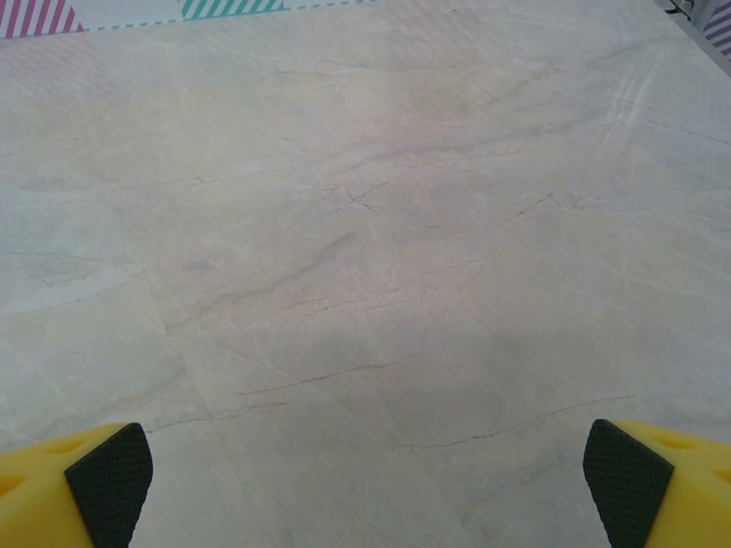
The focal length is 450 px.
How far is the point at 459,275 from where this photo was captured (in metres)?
0.199

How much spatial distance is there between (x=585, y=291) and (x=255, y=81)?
0.246 meters

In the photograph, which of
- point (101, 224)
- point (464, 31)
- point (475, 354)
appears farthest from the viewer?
point (464, 31)

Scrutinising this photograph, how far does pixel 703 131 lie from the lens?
243 mm

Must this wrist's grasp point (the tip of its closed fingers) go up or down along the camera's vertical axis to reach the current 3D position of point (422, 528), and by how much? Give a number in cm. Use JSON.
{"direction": "down", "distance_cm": 4.6}

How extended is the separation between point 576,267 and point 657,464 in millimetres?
139

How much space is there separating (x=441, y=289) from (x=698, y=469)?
131 mm

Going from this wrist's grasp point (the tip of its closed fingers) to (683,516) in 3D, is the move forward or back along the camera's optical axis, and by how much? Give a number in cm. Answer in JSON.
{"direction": "back", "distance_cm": 2.6}

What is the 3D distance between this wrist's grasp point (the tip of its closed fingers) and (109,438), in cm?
4.9

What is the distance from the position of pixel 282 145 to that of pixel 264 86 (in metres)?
0.067

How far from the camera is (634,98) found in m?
0.264

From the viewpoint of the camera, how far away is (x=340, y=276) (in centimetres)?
20.4

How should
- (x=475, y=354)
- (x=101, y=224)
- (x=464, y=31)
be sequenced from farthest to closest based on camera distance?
1. (x=464, y=31)
2. (x=101, y=224)
3. (x=475, y=354)

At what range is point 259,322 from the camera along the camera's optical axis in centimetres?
19.2

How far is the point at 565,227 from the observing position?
21.1 centimetres

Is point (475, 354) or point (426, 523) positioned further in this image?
point (475, 354)

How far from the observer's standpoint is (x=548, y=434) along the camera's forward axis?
157 millimetres

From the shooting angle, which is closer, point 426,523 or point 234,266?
point 426,523

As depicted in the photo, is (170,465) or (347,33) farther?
(347,33)

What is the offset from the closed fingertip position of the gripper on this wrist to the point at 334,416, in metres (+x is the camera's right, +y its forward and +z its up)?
(-0.011, 0.074, -0.017)

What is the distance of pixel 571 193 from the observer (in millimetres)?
223

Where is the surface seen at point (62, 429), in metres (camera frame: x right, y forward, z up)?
(-0.114, 0.171, -0.059)

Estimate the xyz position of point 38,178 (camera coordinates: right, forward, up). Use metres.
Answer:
(-0.189, 0.260, 0.057)

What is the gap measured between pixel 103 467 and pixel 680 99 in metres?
0.327

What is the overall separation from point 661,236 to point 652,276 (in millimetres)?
25

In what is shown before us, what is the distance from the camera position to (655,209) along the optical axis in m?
0.214

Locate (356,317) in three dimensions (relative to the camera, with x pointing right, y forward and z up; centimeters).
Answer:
(-0.1, 19.0, -1.8)
